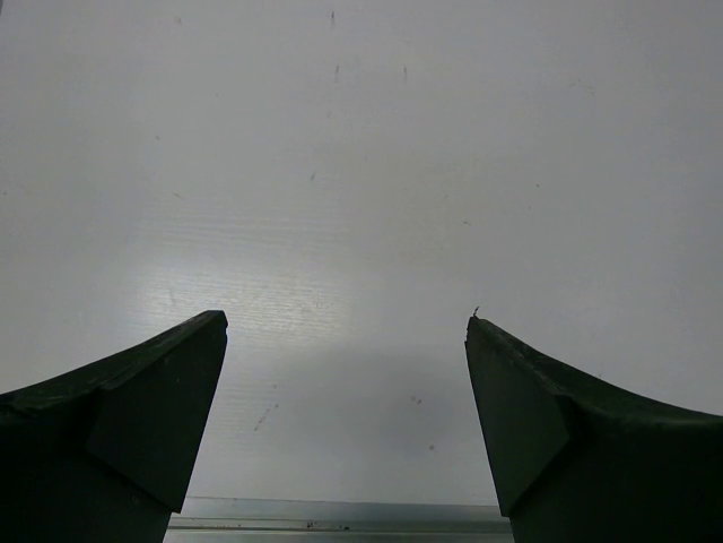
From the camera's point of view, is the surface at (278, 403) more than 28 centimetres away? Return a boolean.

true

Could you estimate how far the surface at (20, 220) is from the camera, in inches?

Looks like 14 inches.

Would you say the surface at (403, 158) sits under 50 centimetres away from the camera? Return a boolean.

true

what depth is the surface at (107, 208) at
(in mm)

About 374 millimetres.

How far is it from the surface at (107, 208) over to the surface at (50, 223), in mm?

Roughly 48 millimetres in a straight line.

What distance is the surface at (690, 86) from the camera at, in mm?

Roughly 434 millimetres from the viewpoint.

